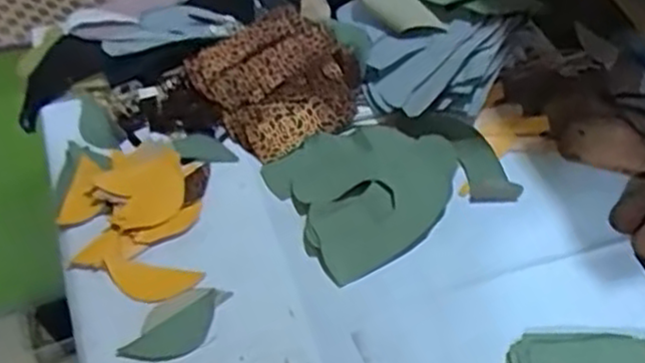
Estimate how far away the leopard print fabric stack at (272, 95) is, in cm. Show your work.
Endpoints: (224, 127), (351, 55)
True span ≈ 18.0 cm
Span in pixels = √((351 − 224)² + (127 − 55)²) = 146 px
Focal length ≈ 720 px
Depth = focal length × true span ÷ span in pixels = 720 × 18.0 ÷ 146 = 88.8 cm
